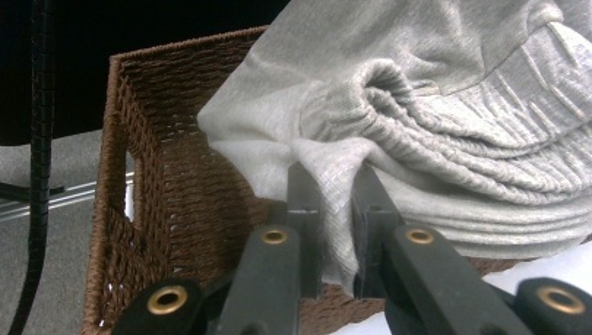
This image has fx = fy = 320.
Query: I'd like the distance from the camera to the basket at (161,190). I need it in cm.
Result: It's about 30.9 cm away.
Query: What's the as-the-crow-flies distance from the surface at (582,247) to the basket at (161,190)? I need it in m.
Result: They're about 0.390 m apart.
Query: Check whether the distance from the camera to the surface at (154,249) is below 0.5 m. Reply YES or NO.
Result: YES
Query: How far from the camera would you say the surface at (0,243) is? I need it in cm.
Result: Looks like 108.2 cm.
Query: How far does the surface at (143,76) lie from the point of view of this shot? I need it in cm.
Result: I'd say 30.8 cm.
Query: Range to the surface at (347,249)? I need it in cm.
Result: Maybe 8.4 cm.
